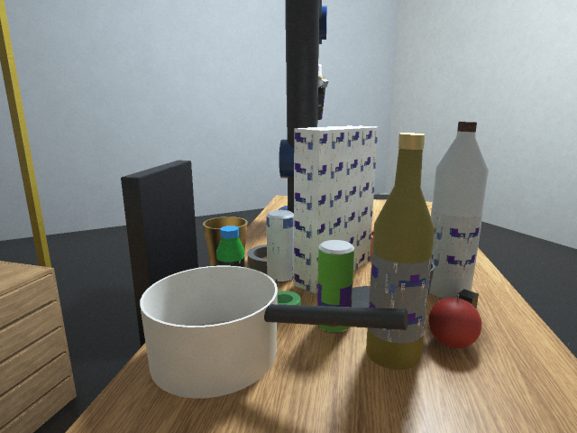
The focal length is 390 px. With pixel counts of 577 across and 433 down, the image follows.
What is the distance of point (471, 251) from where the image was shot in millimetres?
656

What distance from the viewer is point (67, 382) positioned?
1.53 metres

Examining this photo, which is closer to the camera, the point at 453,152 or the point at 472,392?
the point at 472,392

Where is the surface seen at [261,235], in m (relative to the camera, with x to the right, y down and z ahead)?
(-0.071, 0.051, 1.025)

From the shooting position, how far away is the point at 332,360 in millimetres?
520

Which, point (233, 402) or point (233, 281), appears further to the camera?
point (233, 281)

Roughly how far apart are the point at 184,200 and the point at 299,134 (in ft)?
4.86

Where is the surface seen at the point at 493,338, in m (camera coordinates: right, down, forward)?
(0.308, 0.184, 0.558)

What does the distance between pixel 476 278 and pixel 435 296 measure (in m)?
0.14

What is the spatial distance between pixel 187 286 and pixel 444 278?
43.6 cm

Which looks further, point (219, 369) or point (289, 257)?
point (289, 257)

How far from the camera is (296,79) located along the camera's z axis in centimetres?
98.4

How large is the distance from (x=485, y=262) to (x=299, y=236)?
0.45m

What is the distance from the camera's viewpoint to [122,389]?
0.48 meters

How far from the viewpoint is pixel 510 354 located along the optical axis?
1.706 feet

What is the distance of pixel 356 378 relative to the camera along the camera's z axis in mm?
484

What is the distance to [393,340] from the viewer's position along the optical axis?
48.8 centimetres
